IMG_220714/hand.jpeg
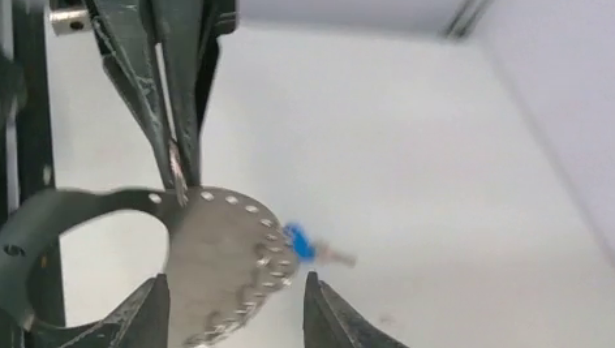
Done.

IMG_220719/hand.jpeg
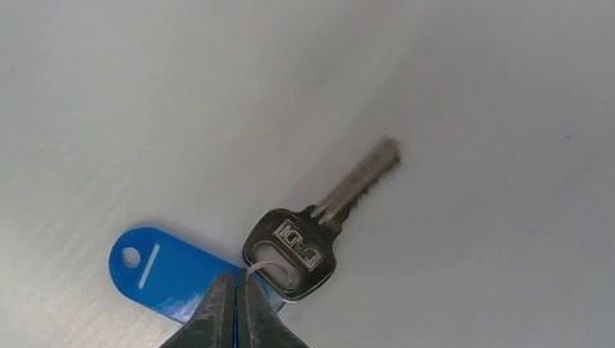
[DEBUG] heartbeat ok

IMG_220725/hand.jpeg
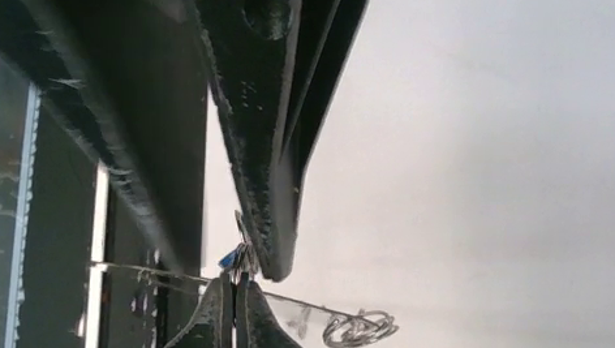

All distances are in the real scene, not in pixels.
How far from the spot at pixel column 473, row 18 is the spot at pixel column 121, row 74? 48.4 centimeters.
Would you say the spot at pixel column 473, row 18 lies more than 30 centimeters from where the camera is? Yes.
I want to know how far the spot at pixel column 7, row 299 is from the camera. 44.4 centimeters.
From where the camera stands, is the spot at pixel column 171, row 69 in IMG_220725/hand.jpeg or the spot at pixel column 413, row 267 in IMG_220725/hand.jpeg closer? The spot at pixel column 171, row 69 in IMG_220725/hand.jpeg.
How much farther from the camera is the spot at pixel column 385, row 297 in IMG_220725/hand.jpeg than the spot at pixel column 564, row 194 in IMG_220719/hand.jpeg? 30.9 centimeters.
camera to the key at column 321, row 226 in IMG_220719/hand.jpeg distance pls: 16.0 centimeters.
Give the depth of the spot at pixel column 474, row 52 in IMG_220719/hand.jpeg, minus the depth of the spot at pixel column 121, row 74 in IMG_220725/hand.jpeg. 4.5 centimeters.
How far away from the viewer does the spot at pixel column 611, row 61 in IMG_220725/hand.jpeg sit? 54.1 centimeters.
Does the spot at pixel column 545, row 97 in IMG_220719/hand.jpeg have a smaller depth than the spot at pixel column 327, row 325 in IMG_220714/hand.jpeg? No.
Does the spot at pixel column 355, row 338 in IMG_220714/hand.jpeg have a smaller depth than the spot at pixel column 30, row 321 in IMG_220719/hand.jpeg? Yes.
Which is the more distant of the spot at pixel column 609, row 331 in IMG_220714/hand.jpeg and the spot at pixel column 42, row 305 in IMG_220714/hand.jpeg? The spot at pixel column 609, row 331 in IMG_220714/hand.jpeg.
